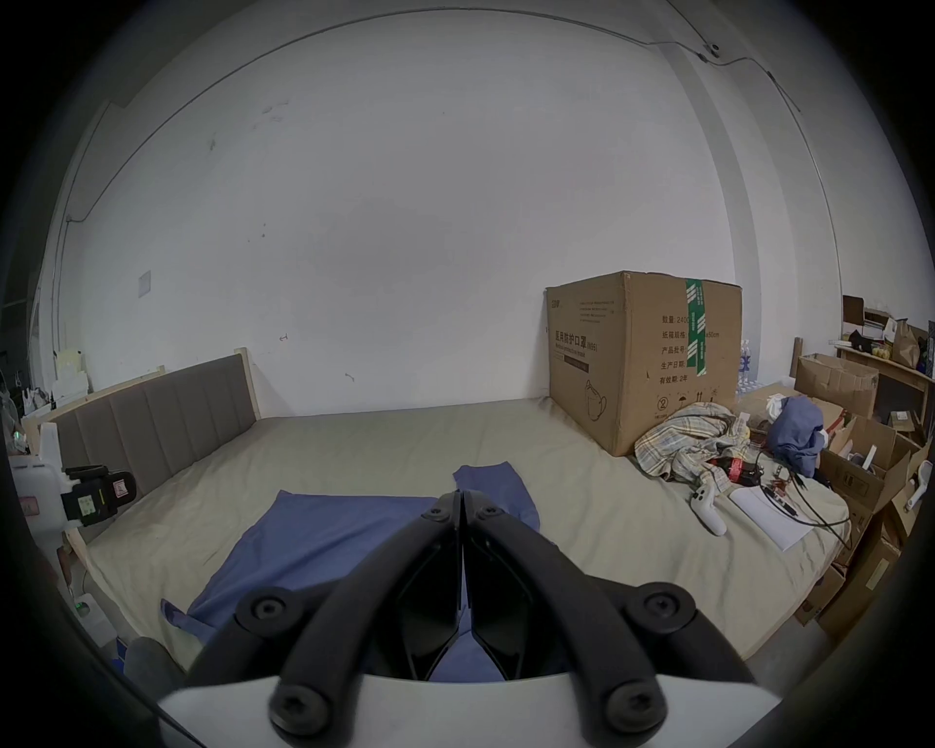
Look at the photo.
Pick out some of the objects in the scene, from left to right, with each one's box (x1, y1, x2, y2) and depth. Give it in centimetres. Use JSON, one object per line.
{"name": "dark blue cloth", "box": [161, 462, 540, 682], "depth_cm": 41.6}
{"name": "large cardboard box", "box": [547, 271, 742, 456], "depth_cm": 61.4}
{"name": "plaid shirt", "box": [635, 402, 759, 493], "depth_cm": 54.3}

